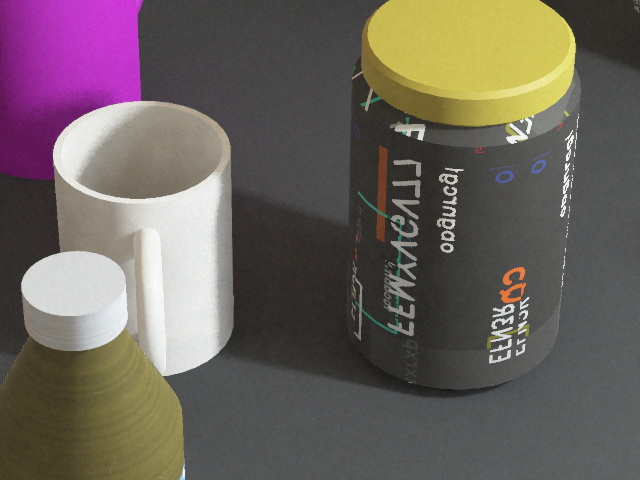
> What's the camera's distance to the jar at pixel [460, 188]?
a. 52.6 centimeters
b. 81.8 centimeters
b.
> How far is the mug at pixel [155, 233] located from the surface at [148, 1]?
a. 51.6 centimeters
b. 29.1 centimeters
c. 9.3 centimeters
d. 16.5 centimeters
b.
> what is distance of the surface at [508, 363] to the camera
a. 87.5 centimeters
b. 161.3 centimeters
a.
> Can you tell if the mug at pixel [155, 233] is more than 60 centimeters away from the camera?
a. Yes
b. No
a.
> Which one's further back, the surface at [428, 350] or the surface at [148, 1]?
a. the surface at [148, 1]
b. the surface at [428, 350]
a.
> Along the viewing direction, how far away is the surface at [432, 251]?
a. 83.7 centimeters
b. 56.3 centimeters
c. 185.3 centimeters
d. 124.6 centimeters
a.
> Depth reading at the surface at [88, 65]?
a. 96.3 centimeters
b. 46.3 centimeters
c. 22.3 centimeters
a.
